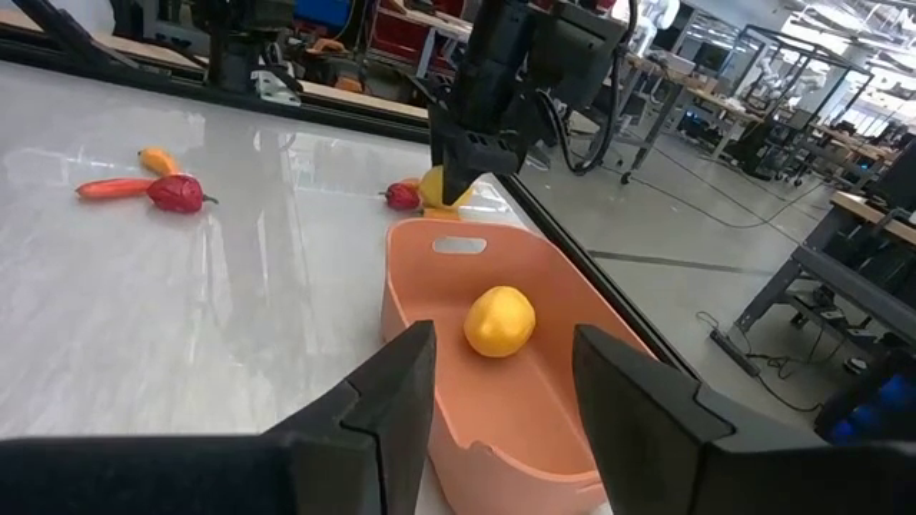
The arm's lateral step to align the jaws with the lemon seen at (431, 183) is 45 mm left.
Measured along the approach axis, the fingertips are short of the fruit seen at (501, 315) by 202 mm.
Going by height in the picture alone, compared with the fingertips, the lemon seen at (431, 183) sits higher.
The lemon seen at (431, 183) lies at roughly 511 mm from the camera.
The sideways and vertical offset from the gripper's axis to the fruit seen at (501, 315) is 18 mm right and 99 mm down.
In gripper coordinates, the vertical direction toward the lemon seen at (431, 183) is down.
